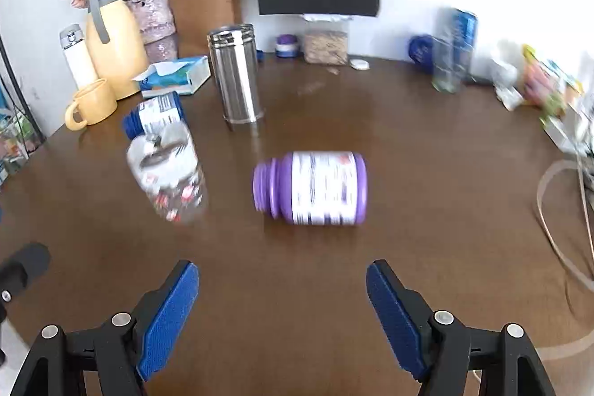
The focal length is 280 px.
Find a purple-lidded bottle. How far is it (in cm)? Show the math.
Location: (305, 187)
Edges: (253, 188), (367, 188)
Span in the image = 367 - 253 = 114 px
Actual span ~ 10.1 cm
Distance from the camera = focal length * actual span / span in the image = 280 * 10.1 / 114 = 24.8 cm
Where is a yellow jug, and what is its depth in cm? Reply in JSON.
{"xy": [114, 42], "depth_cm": 47.0}
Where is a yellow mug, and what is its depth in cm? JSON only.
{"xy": [94, 102], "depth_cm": 47.2}
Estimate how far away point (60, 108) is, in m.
1.108
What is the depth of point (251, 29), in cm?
31.1
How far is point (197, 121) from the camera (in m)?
0.433
